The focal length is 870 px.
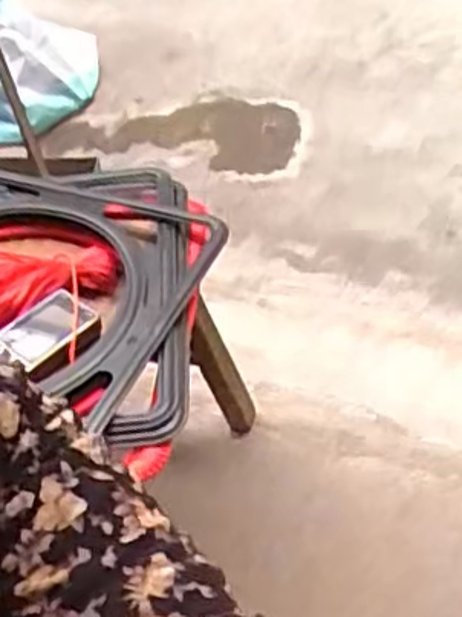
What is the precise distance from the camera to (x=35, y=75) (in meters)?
1.658

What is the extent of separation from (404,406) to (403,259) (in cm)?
31.1

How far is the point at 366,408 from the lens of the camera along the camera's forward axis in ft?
3.577

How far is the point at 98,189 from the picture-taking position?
2.948ft

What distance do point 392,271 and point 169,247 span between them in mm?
582

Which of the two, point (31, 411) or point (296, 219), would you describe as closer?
point (31, 411)

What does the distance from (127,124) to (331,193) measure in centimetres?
47.0

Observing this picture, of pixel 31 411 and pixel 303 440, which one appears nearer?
pixel 31 411

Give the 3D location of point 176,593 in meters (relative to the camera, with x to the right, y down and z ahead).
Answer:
(-0.018, 0.095, 0.285)

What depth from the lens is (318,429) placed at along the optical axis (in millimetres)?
1073

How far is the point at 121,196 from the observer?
0.875m

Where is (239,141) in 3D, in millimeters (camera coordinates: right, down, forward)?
(17, -323, 1703)

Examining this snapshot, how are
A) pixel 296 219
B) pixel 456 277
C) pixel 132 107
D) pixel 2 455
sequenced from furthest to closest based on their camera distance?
pixel 132 107
pixel 296 219
pixel 456 277
pixel 2 455

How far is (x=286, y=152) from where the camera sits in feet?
5.398

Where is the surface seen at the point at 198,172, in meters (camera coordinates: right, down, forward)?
(-0.060, -0.247, 1.592)

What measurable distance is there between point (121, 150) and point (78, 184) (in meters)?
0.736

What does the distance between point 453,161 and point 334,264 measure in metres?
0.343

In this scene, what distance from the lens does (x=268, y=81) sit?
1.772 metres

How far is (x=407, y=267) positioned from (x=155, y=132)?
23.54 inches

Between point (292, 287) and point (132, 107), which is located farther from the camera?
point (132, 107)

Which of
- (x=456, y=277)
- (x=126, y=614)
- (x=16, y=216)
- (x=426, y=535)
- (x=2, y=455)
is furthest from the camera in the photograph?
(x=456, y=277)

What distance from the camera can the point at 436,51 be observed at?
1873 mm

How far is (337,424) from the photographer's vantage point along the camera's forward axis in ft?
3.542
